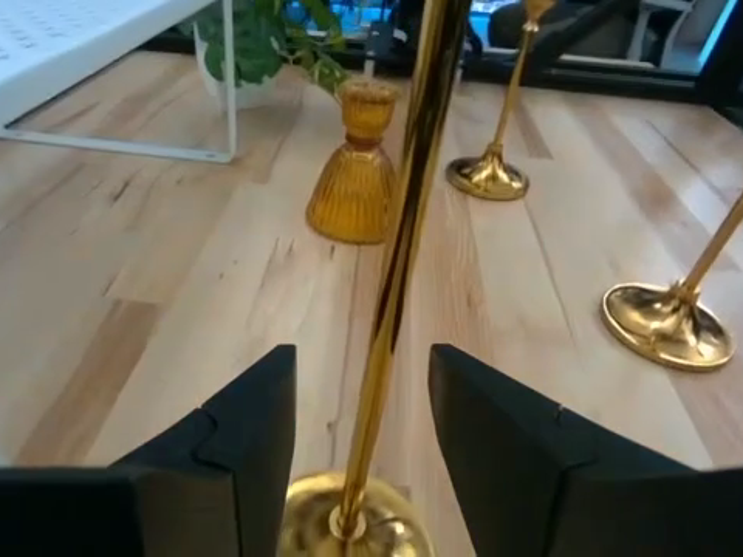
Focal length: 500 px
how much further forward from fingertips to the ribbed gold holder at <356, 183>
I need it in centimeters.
about 24.0 cm
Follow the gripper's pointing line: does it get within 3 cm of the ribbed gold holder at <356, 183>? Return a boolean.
true
